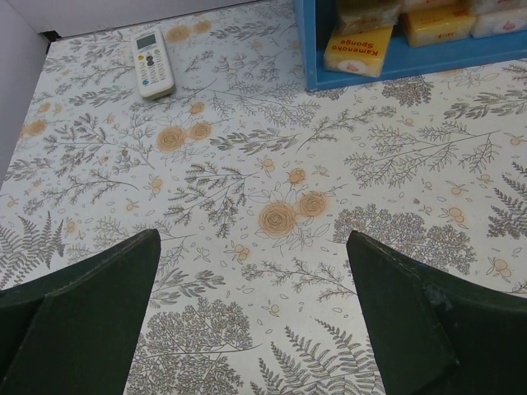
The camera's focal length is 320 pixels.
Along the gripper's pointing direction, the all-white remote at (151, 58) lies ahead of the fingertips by 0.367m.
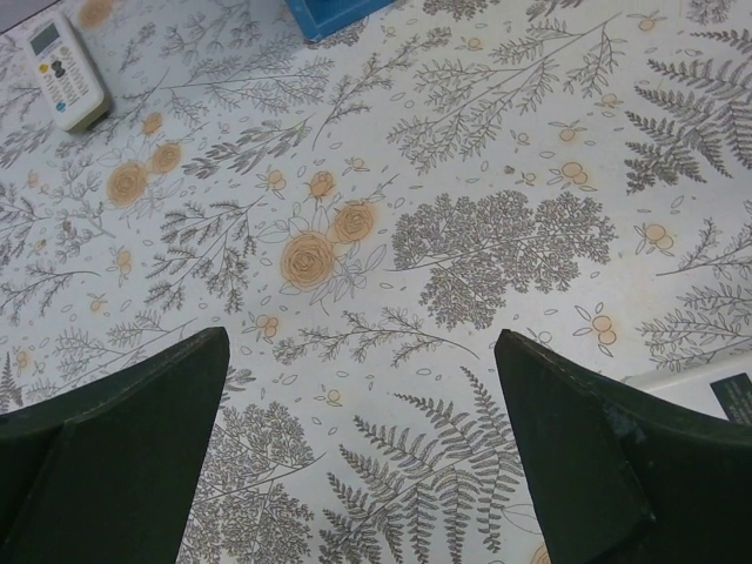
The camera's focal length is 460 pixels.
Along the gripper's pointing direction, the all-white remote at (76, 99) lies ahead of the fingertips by 0.284m.
